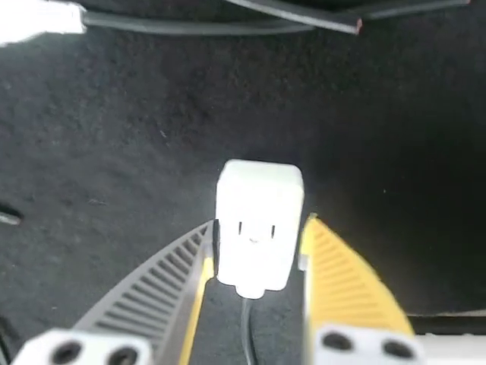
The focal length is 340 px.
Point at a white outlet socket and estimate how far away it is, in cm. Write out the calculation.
Pixel: (258, 220)
Opposite edges: (251, 299), (262, 162)
Apparent span = sqrt((262 - 251)^2 + (299 - 162)^2) = 137 px
True span ≈ 5.2 cm
Distance from the camera = focal length * true span / apparent span = 340 * 5.2 / 137 = 12.9 cm
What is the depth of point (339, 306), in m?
0.088
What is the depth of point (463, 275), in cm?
14.6
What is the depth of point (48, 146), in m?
0.156
